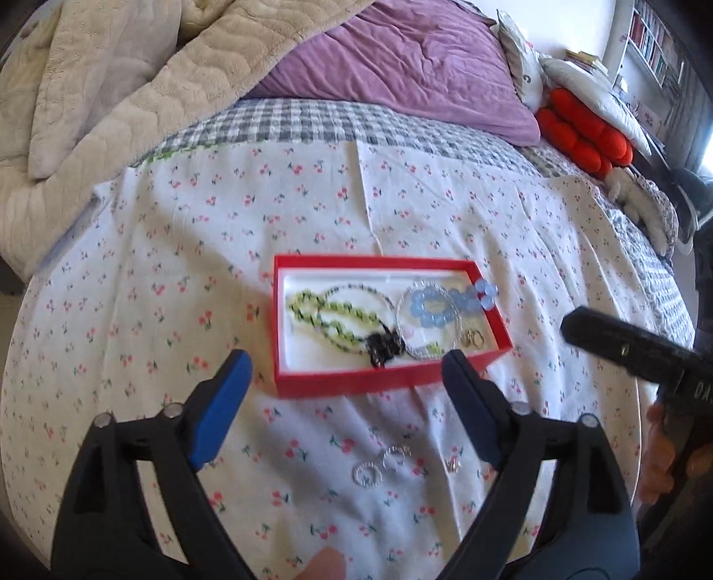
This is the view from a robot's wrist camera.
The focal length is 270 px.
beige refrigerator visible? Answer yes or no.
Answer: No
Point to a small gold earring, then give the depth in centimeters.
Answer: (454,464), 17.4 cm
Where in the image do you see a red box, and how far from the camera (in centimeters)?
Answer: (387,379), 17.6 cm
i need the depth for the purple pillow seen at (401,67)
Answer: It's 46.0 cm away.
